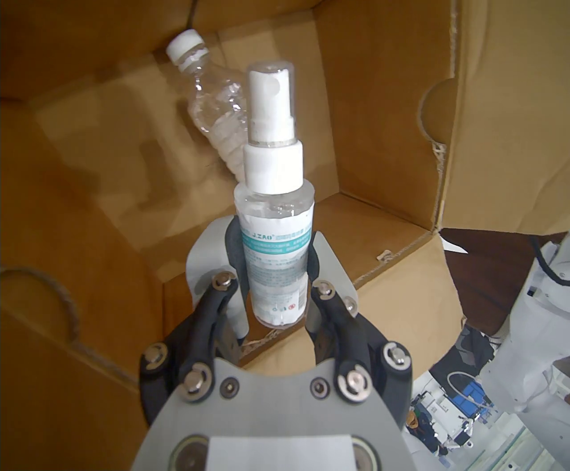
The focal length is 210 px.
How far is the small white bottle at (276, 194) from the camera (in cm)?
10.2
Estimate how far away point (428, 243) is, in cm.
21.5
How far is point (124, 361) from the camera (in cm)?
13.9
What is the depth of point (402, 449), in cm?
4.6
